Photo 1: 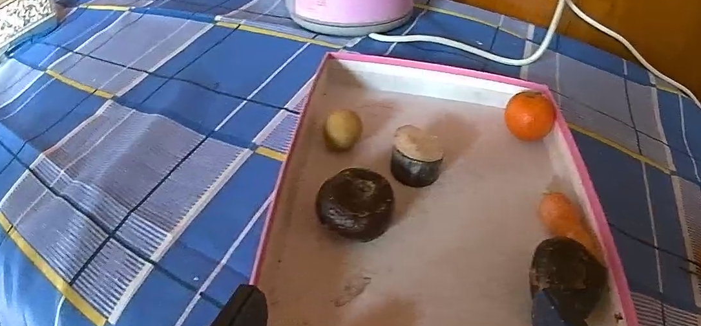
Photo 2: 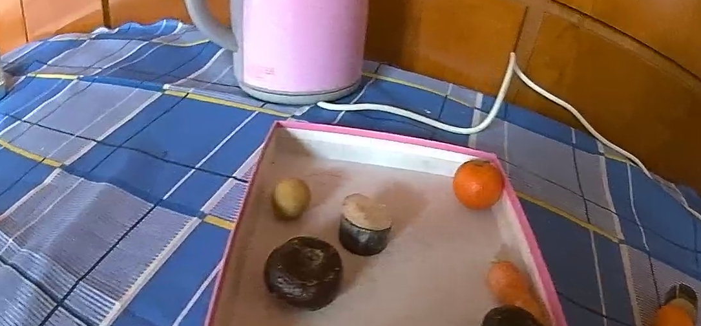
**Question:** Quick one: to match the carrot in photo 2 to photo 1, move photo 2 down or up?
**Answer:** Up

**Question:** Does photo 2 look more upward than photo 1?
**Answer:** Yes

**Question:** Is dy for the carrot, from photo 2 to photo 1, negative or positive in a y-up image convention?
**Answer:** Positive

